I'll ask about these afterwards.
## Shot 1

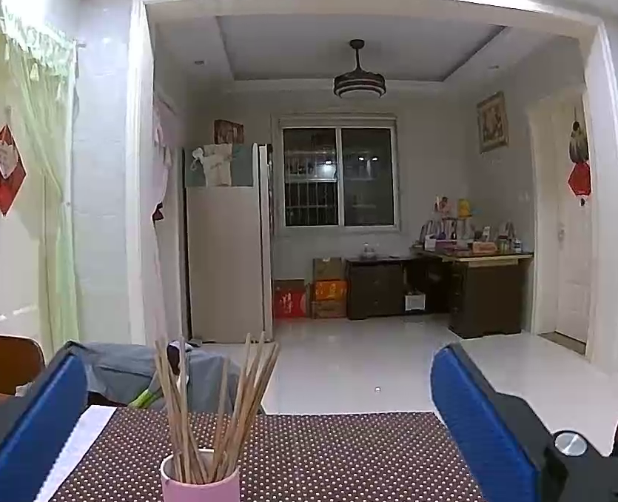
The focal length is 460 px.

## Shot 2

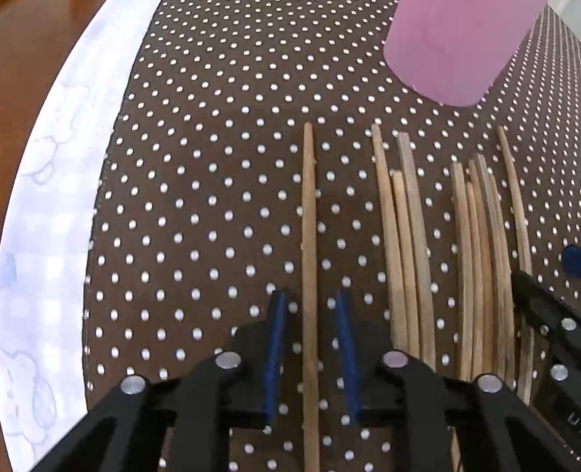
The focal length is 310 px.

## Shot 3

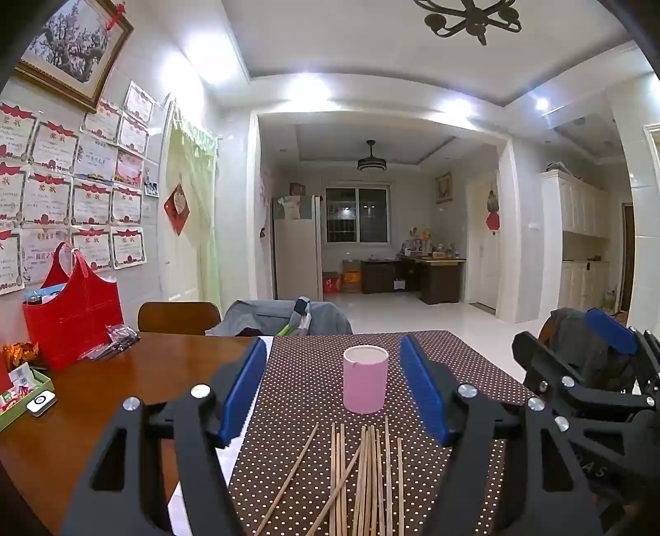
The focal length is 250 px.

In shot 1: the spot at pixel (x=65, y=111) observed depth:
6.9ft
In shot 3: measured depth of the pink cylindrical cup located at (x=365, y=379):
1.3ft
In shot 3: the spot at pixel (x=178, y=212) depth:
5.5ft
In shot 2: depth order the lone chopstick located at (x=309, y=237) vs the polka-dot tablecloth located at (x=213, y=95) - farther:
the polka-dot tablecloth
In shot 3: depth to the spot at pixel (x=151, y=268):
4.0ft
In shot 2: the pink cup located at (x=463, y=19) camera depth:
0.4ft
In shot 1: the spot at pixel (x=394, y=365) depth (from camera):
10.5ft
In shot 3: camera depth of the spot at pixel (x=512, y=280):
8.5ft
